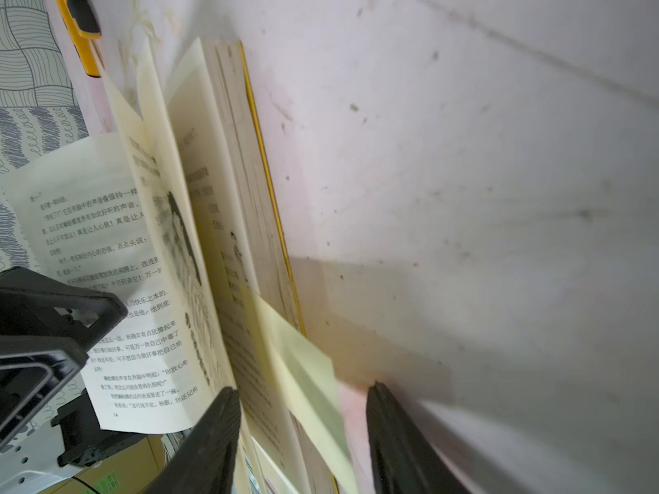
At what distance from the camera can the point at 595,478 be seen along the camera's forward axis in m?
0.063

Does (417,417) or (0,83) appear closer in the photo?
(417,417)

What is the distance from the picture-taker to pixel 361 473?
0.419ft

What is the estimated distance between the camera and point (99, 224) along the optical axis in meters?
0.176

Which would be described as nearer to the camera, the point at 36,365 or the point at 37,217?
the point at 36,365

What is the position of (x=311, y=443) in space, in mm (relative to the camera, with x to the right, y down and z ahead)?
(-10, 89, 136)

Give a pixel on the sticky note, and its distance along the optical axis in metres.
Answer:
(293,368), 0.102 metres

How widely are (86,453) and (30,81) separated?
0.594 m

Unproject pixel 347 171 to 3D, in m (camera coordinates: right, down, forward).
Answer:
(0.005, -0.021, 0.082)

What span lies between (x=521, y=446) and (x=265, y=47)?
0.414 ft

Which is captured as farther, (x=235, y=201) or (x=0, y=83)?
(x=0, y=83)

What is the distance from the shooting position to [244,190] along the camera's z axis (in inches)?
4.07

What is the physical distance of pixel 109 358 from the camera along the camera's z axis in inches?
7.77

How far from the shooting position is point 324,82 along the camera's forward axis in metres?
0.078

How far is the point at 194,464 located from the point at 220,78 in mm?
108

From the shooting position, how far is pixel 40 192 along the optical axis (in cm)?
17.2

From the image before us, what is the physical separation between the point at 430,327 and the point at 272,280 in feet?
0.207

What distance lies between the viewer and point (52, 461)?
298mm
